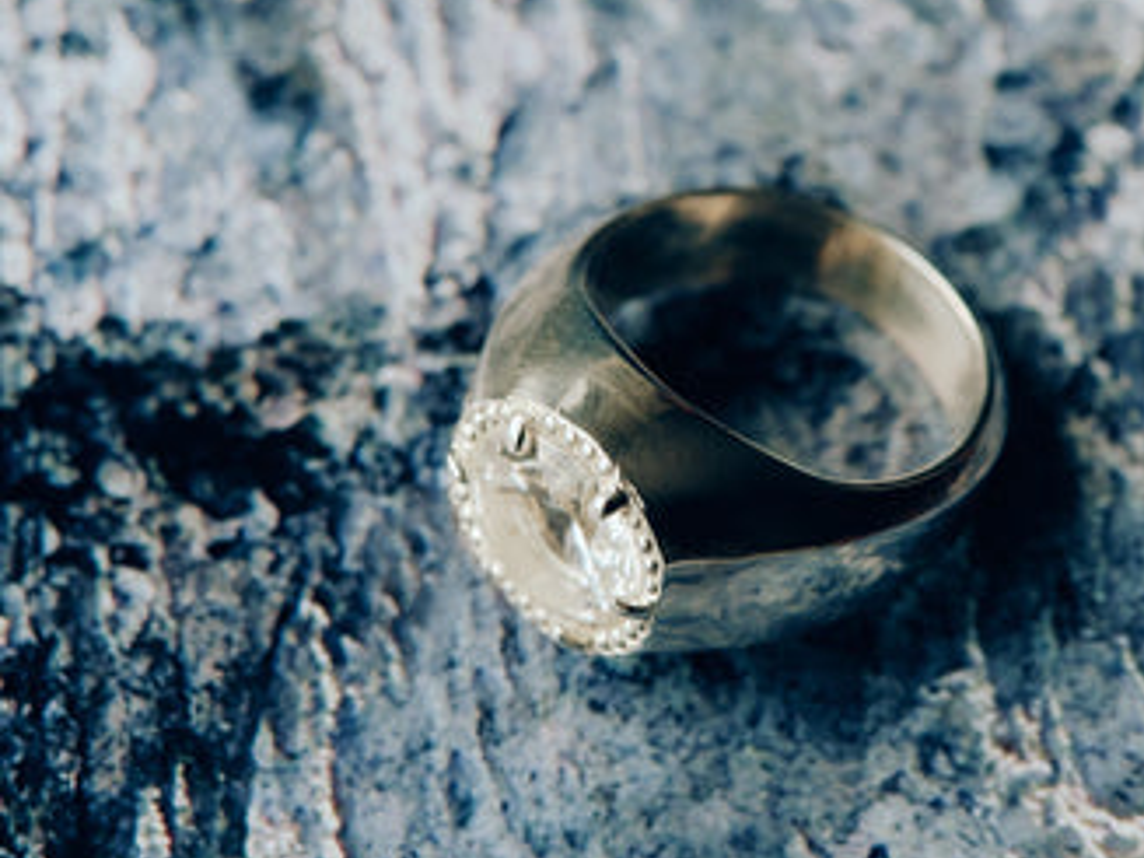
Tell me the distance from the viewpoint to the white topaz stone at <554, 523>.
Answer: 0.122m.
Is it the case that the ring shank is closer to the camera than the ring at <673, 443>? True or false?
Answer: False.
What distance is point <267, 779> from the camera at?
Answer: 0.121m.
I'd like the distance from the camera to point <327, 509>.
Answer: 0.127m.
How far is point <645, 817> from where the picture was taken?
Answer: 0.121m.
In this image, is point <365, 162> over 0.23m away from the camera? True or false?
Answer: False.
